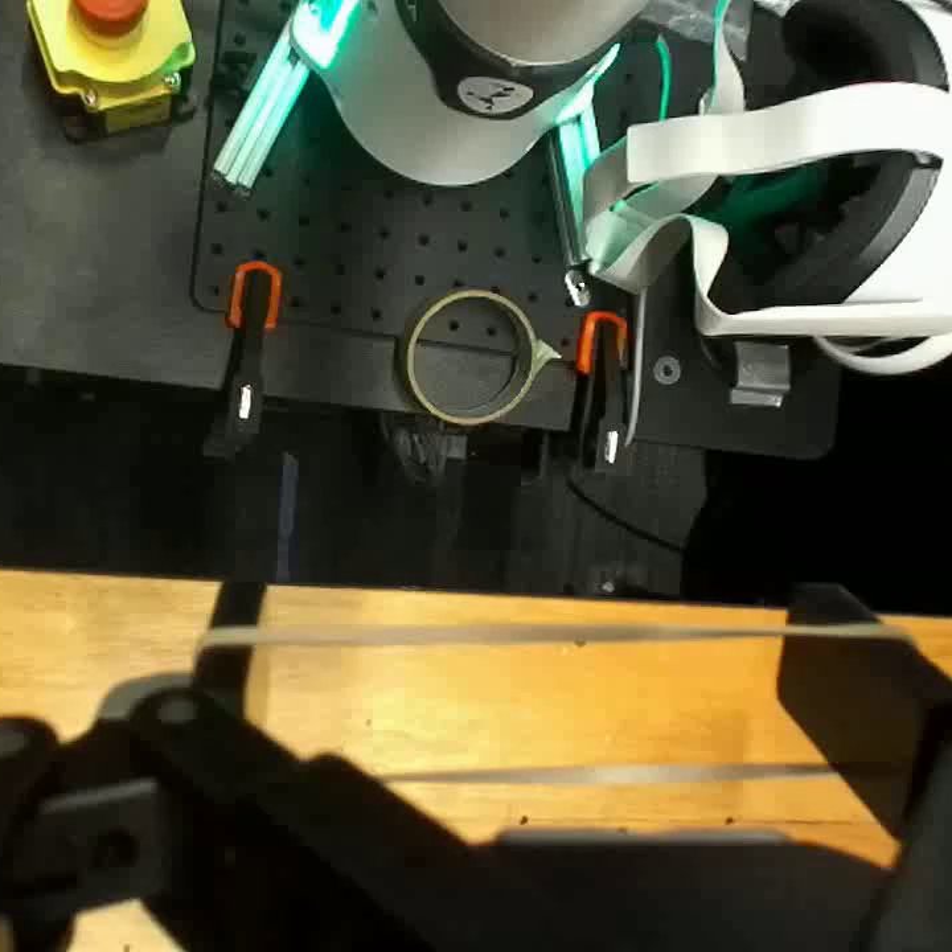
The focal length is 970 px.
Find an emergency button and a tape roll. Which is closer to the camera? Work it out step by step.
Emergency button: pixel (113, 65), depth ≈ 53.7 cm
Tape roll: pixel (471, 411), depth ≈ 62.9 cm
Comparison: 53.7 < 62.9
Closer to the camera: emergency button
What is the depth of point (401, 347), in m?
0.621
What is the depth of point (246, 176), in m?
0.582
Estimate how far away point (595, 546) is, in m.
1.630
